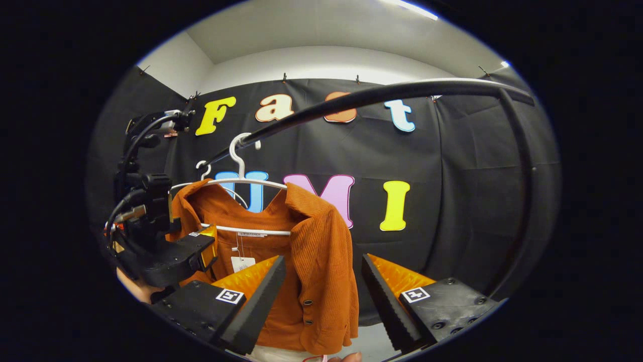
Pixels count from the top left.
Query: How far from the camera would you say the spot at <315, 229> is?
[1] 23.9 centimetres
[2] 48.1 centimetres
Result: [1]
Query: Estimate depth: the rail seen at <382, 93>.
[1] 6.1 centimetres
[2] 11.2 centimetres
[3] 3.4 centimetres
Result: [2]
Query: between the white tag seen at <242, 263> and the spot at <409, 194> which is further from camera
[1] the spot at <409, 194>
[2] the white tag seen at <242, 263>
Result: [1]
